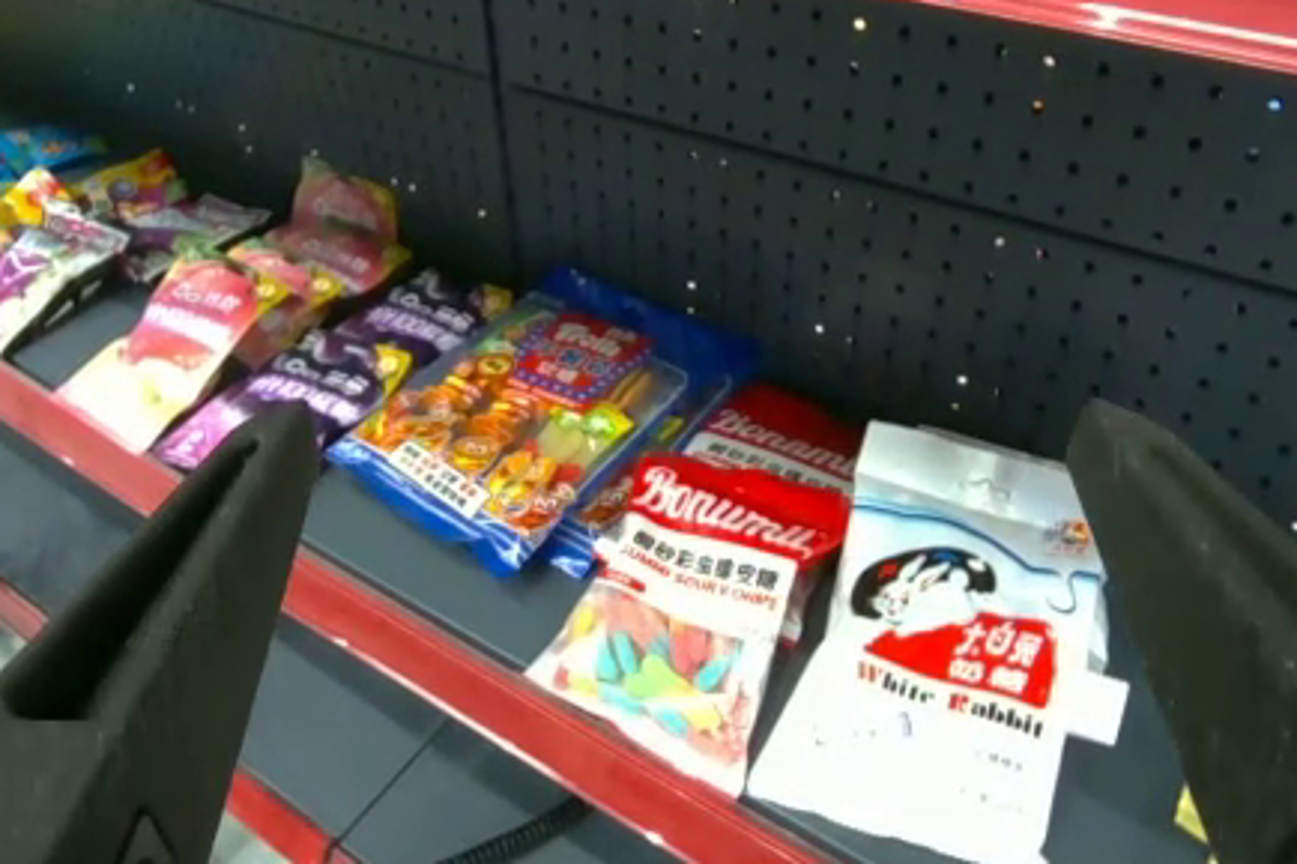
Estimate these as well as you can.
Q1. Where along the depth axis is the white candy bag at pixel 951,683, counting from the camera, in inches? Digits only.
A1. 18.8

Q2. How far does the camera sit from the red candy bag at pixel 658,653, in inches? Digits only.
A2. 20.2

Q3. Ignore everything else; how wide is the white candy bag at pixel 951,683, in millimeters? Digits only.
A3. 144

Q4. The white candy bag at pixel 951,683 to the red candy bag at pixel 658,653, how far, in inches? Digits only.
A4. 5.7

